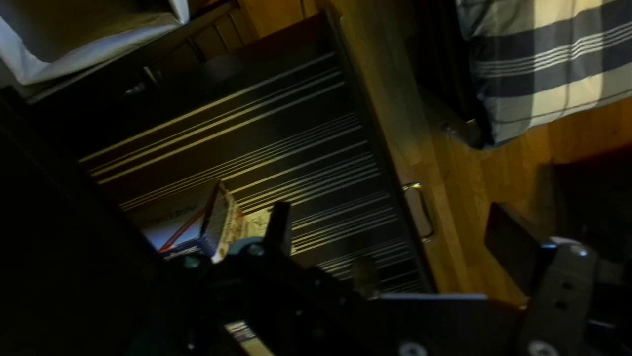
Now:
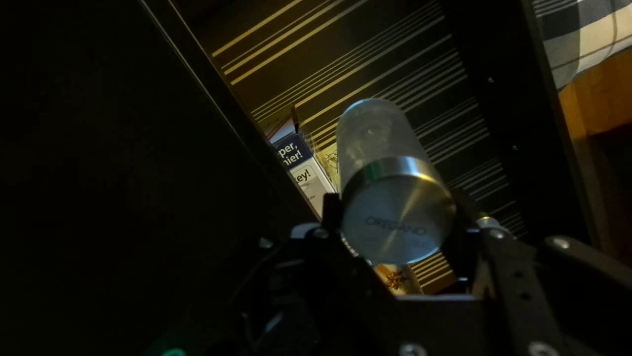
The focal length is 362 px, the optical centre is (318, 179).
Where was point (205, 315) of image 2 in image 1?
on the gripper
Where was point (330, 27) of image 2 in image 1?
[256, 122]
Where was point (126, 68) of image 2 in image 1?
[35, 217]
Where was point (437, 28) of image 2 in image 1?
[354, 134]
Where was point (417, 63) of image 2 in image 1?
[335, 158]
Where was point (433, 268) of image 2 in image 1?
hidden
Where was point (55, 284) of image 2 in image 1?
out of view
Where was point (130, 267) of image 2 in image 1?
[45, 339]
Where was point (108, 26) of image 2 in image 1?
[19, 189]
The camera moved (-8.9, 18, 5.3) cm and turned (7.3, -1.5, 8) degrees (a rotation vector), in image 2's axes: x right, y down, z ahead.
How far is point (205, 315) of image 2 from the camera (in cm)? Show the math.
Match in image 1: it moves with the camera, so can't triangulate
Estimated depth: about 8.7 cm
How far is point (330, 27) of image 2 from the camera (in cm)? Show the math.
Match in image 1: (256, 122)
Lens distortion: small
With the camera's turn undone = (256, 122) rotated by (-7.3, 1.5, -8) degrees = (262, 177)
Disparity in y = 177 - 27 = 150 px
Pixels from centre = 177 - 179 = -2 px
Depth = (focal length * move down - pixels from centre * move ahead) / disparity = (362 * 18 - (-2) * 5.3) / 150 = (6516 - (-10.6)) / 150 = 6526.6 / 150 = 43.5 cm
